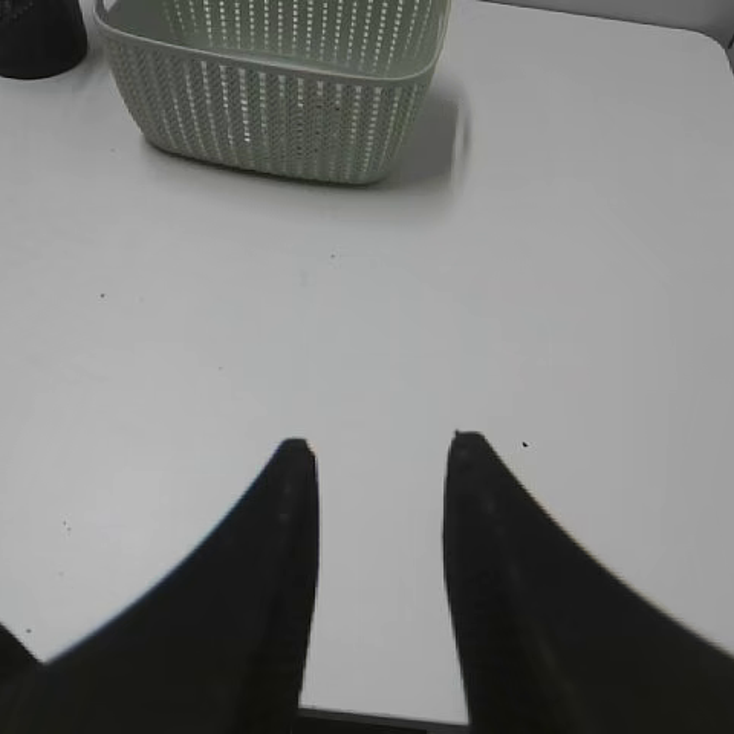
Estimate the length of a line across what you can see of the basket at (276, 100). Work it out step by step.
Actual size ≈ 17.9 cm
Edges: (120, 92), (427, 92)
Size in pixels = 427 - 120 = 307 px
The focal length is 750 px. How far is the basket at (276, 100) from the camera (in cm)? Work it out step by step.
Depth = focal length * actual size / size in pixels = 750 * 17.9 / 307 = 43.7 cm
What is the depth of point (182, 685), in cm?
6.1
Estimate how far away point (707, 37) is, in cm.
66.6
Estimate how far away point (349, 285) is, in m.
0.444
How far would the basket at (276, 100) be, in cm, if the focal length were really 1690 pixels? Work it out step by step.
Depth = focal length * actual size / size in pixels = 1690 * 17.9 / 307 = 98.5 cm
